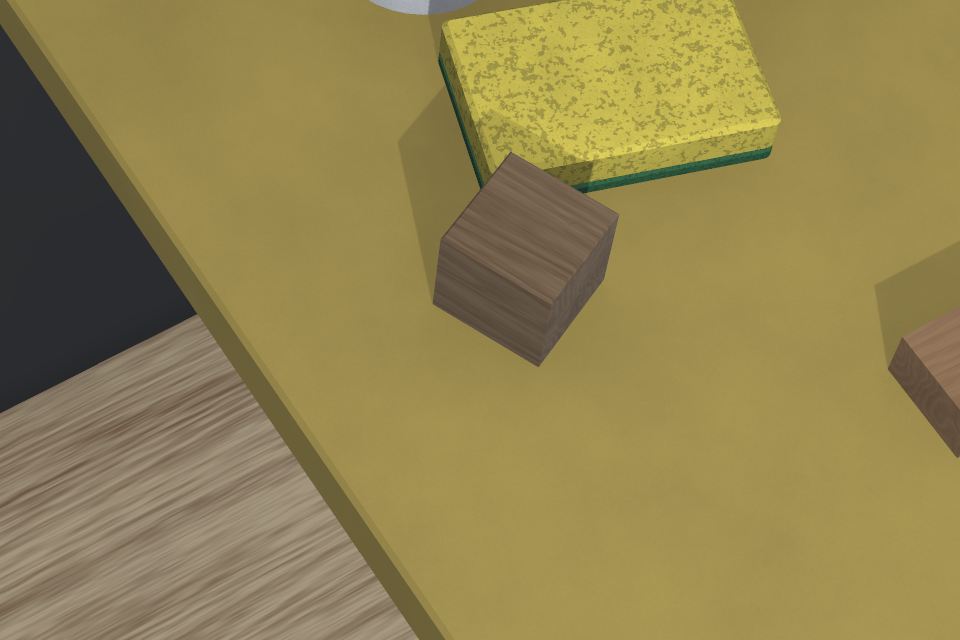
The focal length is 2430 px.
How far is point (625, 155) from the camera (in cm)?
86.0
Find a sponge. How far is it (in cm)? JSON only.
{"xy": [608, 89], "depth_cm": 87.0}
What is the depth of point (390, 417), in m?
0.82
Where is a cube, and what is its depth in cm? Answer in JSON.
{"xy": [524, 258], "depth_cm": 80.7}
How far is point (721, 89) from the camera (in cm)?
87.4
